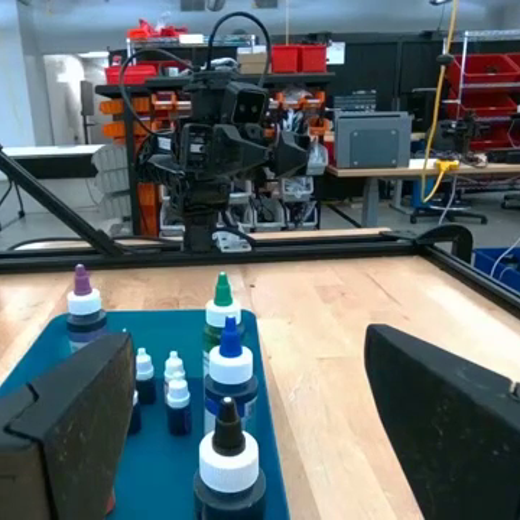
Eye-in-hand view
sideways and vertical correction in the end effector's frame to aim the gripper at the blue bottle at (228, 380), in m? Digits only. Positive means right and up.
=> (0.002, -0.108)
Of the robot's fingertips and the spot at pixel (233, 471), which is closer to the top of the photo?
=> The robot's fingertips.
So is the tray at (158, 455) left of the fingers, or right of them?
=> left
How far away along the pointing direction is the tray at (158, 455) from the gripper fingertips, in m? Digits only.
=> 0.183
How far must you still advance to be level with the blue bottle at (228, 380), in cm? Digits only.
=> 14.0
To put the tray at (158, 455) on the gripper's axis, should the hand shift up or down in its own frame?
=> down
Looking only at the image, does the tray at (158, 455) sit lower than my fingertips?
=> Yes.
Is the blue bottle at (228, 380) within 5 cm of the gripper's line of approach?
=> No.
